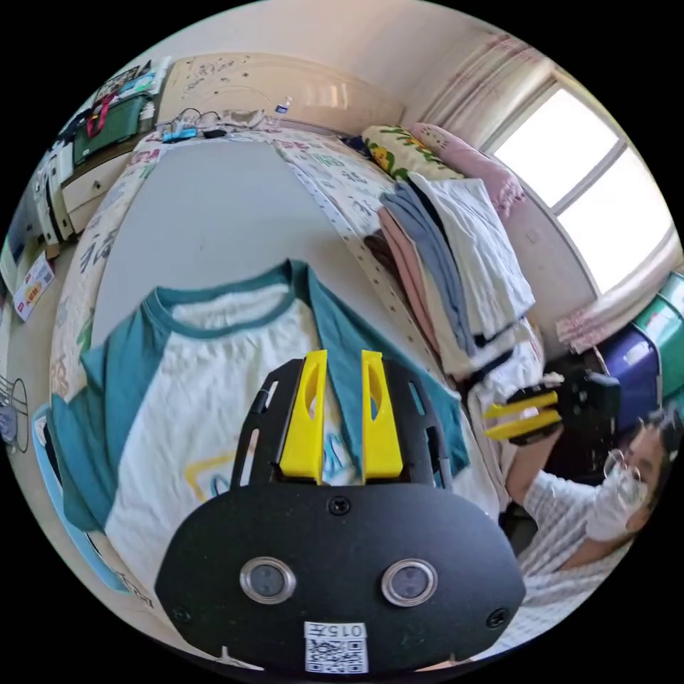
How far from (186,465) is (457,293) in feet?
1.375

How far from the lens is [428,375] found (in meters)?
0.282

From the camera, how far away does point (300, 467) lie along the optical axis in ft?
0.198

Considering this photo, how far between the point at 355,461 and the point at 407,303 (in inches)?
10.88

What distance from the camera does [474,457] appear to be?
0.260 m

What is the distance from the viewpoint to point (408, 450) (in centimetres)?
6.5

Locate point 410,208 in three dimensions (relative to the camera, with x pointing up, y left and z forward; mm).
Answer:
(255, -120, 301)

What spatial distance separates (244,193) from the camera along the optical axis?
31.3 cm

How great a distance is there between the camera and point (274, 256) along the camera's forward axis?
26.9 cm

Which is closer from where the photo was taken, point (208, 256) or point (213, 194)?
point (208, 256)

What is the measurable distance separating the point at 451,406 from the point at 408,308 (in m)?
0.183

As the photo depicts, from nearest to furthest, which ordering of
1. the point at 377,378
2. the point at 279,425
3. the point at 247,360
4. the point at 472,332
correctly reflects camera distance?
1. the point at 279,425
2. the point at 377,378
3. the point at 247,360
4. the point at 472,332

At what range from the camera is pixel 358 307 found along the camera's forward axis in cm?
29.4

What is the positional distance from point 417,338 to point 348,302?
0.133 metres

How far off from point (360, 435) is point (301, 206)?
1.440 feet

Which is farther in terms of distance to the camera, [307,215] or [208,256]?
[307,215]

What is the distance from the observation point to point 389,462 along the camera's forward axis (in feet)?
0.202

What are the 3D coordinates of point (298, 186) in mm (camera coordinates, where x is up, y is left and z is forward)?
(409, 115, 400)

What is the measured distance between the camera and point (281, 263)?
0.255 metres

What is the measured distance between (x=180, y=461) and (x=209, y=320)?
0.148m

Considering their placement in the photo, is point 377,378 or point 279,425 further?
point 377,378

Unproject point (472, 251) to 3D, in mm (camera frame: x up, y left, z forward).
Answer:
(156, -207, 263)

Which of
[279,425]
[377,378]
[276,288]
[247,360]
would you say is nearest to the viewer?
[279,425]
